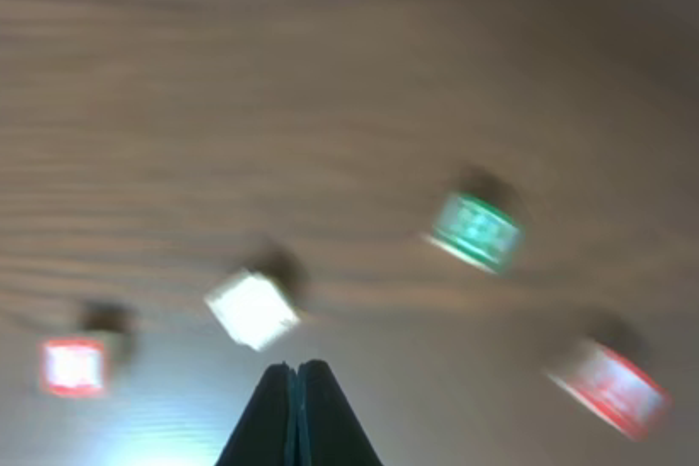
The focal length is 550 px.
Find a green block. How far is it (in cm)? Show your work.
Position in the image: (477, 232)
Edges: (464, 258), (490, 205)
Apparent size = sqrt((490 - 464)^2 + (258 - 205)^2) = 59 px
Real size: about 3.2 cm
Depth = focal length * real size / apparent size = 550 * 3.2 / 59 = 29.8 cm
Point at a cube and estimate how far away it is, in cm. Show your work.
Position in the image: (247, 300)
Edges: (224, 328), (282, 289)
Apparent size = sqrt((282 - 224)^2 + (328 - 289)^2) = 70 px
Real size: about 3.9 cm
Depth = focal length * real size / apparent size = 550 * 3.9 / 70 = 30.6 cm
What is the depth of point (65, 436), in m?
0.340
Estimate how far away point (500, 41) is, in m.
0.334
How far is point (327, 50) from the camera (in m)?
0.343
